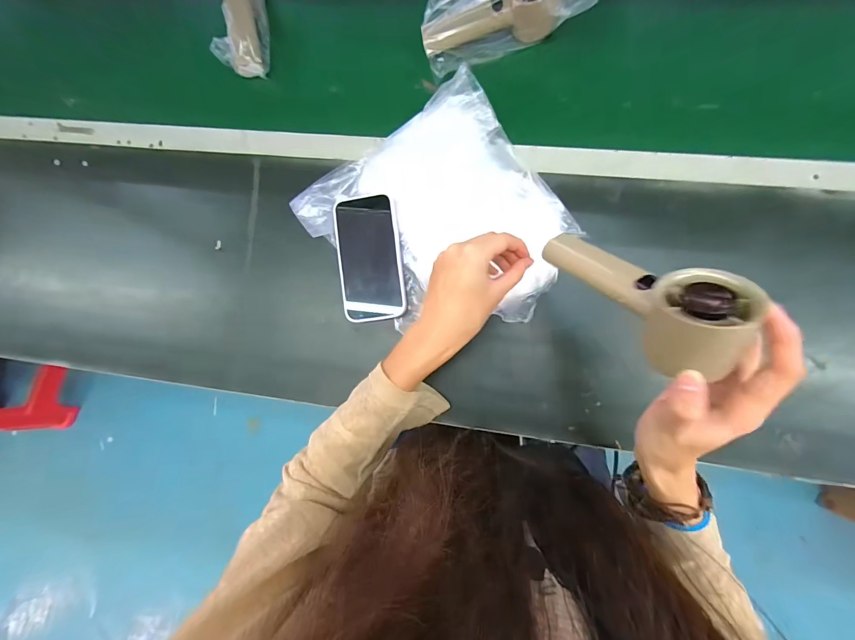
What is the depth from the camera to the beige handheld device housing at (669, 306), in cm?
27.2
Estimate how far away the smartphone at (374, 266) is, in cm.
44.1
